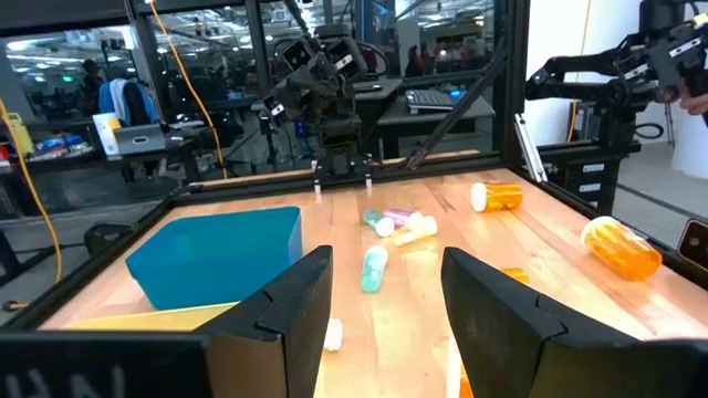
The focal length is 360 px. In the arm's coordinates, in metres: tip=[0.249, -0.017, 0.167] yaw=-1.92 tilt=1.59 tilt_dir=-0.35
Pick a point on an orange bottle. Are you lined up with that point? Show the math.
Orange bottle: at (625, 252)
Where the gripper would land if it went straight down: below the picture
Offset right in the picture ≈ 0.270 m
Offset up in the picture ≈ 0.252 m
Picture right, in the arm's axes = (cos(yaw), sin(yaw)) = (cos(-1.92), sin(-1.92)) = (-0.342, -0.940)
Picture up, in the arm's axes = (-sin(yaw), cos(yaw)) = (0.940, -0.342)
Move = offset right × picture right + offset up × picture up = 0.270 × (-0.342, -0.940) + 0.252 × (0.940, -0.342) = (0.145, -0.340) m
Goal = tip + move = (0.249, -0.017) + (0.145, -0.340) = (0.394, -0.357) m
Distance to move = √(0.145² + (-0.340)²) = 0.370 m
Lined up (within 0.02 m)? 0.370 ≥ 0.02, so no
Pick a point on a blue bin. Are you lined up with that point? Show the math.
Blue bin: at (207, 270)
Where the gripper would land if it went straight down: below the picture
Offset right in the picture ≈ -0.191 m
Offset up in the picture ≈ 0.257 m
Picture right, in the arm's axes = (cos(yaw), sin(yaw)) = (cos(-1.92), sin(-1.92)) = (-0.342, -0.940)
Picture up, in the arm's axes = (-sin(yaw), cos(yaw)) = (0.940, -0.342)
Move = offset right × picture right + offset up × picture up = -0.191 × (-0.342, -0.940) + 0.257 × (0.940, -0.342) = (0.307, 0.092) m
Goal = tip + move = (0.249, -0.017) + (0.307, 0.092) = (0.556, 0.075) m
Distance to move = √(0.307² + 0.092²) = 0.320 m
Lined up (within 0.02 m)? 0.320 ≥ 0.02, so no
